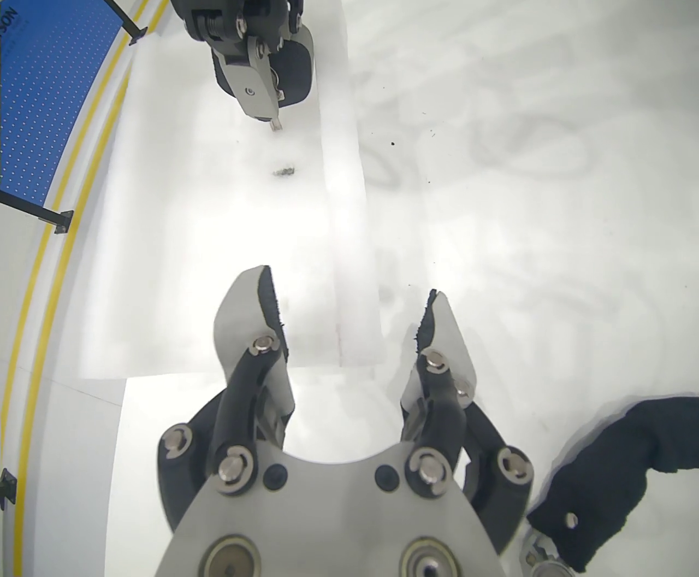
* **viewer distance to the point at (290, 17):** 107 millimeters.
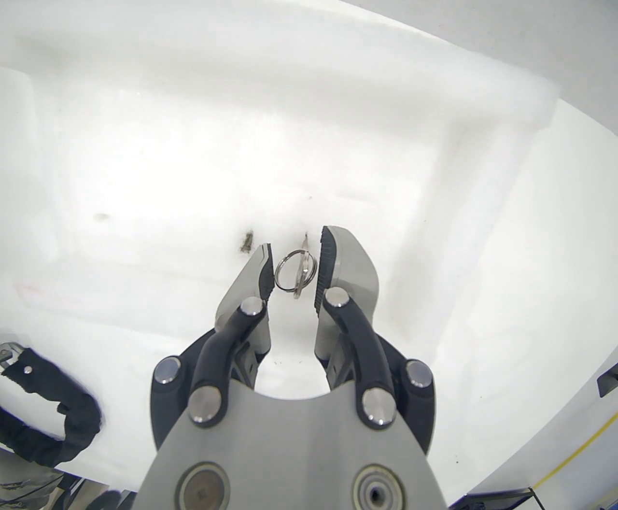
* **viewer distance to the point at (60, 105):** 115 millimeters.
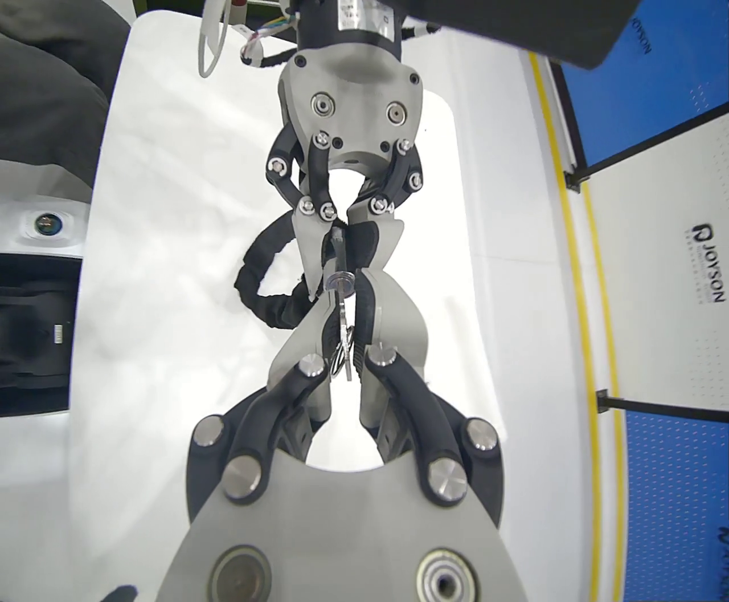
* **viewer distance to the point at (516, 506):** 1273 millimeters.
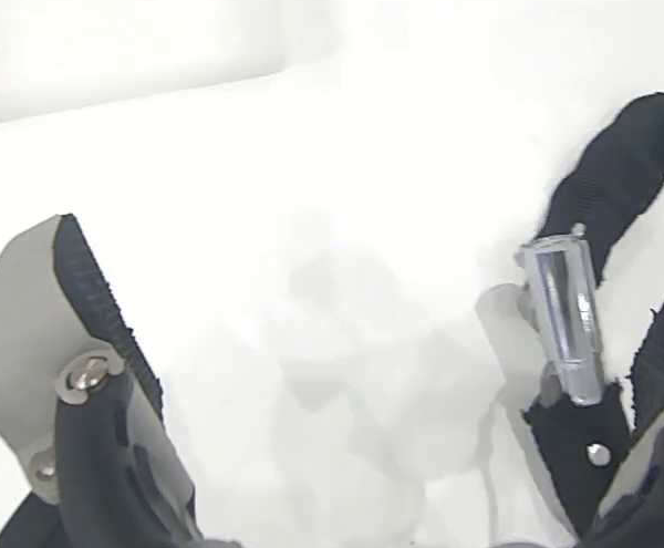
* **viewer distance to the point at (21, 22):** 220 millimeters.
